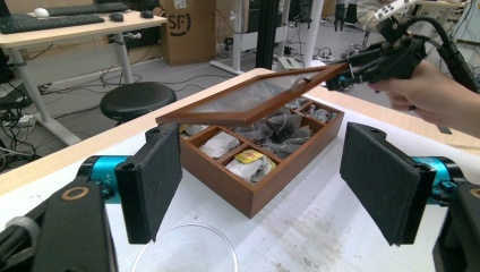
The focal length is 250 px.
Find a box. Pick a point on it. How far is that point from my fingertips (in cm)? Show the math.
Where the fingertips would meet: pixel (262, 149), depth ~ 11.2 cm
Box: pixel (187, 31), depth ~ 248.1 cm
Forward = object depth - fingertip depth = 248.1 - 11.2 = 236.9 cm
Right of the fingertips ~ -53.5 cm
Down from the fingertips ~ -105.9 cm
Distance = sqrt(forward**2 + right**2 + down**2) = sqrt(236.9**2 + (-53.5)**2 + (-105.9)**2) = 265.0 cm
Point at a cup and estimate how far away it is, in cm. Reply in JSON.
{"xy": [190, 247], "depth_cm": 19.4}
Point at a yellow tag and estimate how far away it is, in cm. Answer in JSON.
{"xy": [250, 155], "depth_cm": 32.4}
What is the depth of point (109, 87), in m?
2.082
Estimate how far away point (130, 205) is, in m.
0.072
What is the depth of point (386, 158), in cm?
7.7
